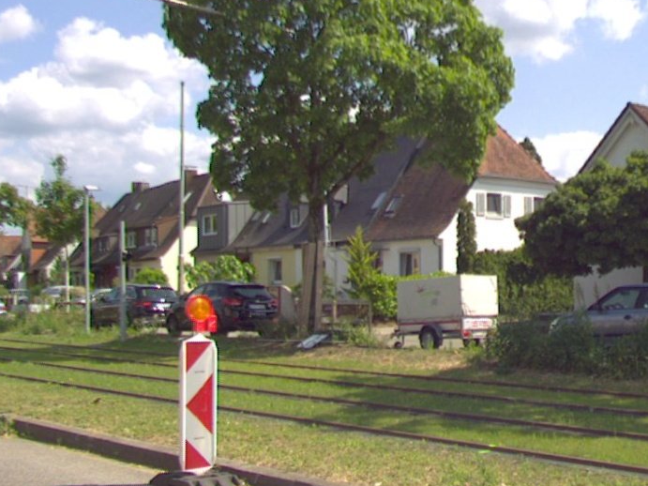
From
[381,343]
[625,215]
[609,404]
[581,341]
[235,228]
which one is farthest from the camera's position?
[235,228]

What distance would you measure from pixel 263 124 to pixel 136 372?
354 inches

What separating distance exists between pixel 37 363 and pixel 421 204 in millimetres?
24962

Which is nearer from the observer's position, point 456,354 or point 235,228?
point 456,354

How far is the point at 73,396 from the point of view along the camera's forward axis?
12.7 m

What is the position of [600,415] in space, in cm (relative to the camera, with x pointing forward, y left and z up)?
(997, -305, -185)

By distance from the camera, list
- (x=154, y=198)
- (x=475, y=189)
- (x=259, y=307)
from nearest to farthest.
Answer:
(x=259, y=307), (x=475, y=189), (x=154, y=198)

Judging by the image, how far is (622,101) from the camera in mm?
31510

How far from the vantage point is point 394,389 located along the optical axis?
42.5 ft

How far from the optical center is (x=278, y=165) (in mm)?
26266

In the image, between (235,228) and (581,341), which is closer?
(581,341)

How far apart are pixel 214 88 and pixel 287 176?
331 centimetres

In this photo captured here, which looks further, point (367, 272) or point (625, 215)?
point (367, 272)

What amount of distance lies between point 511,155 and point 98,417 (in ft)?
114

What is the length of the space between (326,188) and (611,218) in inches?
310

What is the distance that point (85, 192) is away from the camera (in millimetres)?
31736

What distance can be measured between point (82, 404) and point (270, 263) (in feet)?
133

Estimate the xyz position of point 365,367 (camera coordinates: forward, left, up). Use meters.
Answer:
(16.84, -0.77, -2.17)

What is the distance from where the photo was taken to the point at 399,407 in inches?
433

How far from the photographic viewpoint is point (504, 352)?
15.7 m

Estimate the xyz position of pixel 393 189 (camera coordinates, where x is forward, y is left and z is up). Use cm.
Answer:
(4520, -344, 247)

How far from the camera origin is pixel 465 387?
42.7 ft

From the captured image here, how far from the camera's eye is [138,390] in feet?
45.0
